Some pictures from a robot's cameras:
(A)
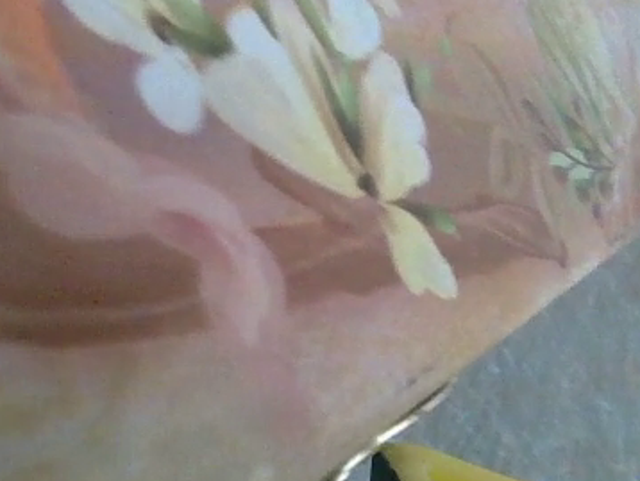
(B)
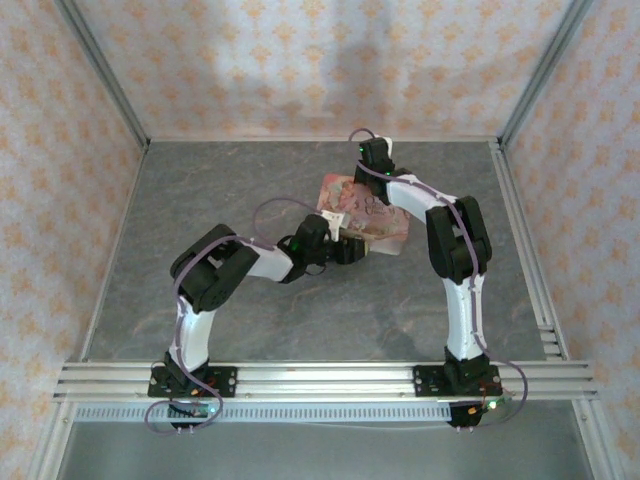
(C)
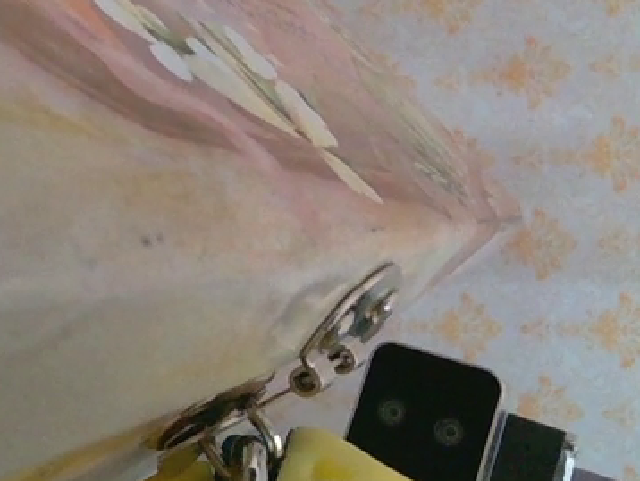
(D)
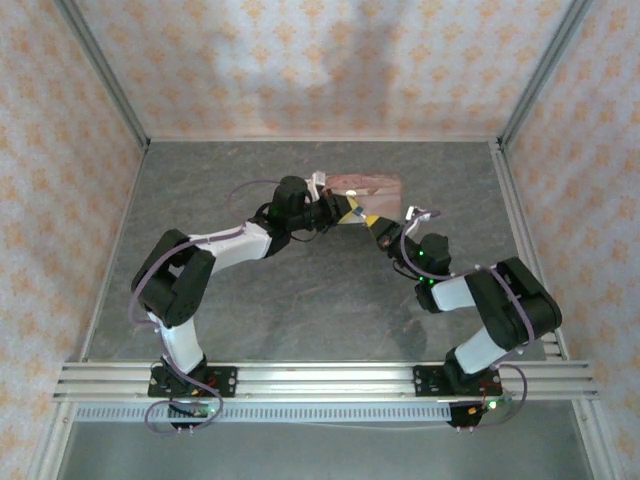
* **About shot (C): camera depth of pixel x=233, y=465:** 8 centimetres
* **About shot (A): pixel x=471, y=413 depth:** 23 centimetres
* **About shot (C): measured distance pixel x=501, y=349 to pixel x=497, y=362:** 1 centimetre
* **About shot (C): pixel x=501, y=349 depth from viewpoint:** 63 centimetres
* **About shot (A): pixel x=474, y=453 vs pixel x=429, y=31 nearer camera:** pixel x=429, y=31
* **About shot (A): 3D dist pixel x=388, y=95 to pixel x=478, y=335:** 2 centimetres
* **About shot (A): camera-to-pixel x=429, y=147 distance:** 7 centimetres
